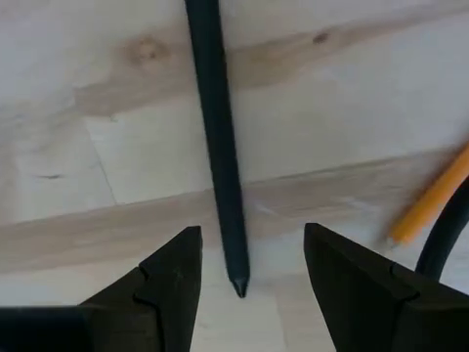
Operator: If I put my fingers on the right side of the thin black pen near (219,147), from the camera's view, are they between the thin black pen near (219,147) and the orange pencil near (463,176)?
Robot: yes
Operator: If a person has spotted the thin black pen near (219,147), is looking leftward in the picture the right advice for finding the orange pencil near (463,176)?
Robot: no
